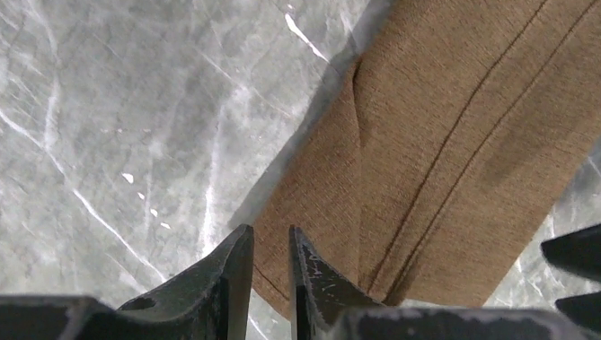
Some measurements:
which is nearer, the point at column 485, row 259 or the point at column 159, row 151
The point at column 159, row 151.
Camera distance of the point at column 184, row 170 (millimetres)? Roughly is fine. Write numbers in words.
One hundred eighty-two millimetres.
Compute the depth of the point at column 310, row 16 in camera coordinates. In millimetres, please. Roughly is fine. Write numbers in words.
One hundred seventy-three millimetres.
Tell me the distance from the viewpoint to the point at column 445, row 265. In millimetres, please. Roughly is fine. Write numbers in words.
Two hundred twenty-eight millimetres.
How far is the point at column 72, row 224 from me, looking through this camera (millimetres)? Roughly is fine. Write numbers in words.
One hundred seventy-six millimetres.
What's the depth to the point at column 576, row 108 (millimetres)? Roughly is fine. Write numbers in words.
Two hundred twelve millimetres.
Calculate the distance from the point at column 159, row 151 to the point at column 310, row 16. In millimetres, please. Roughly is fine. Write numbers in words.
Ninety-one millimetres.
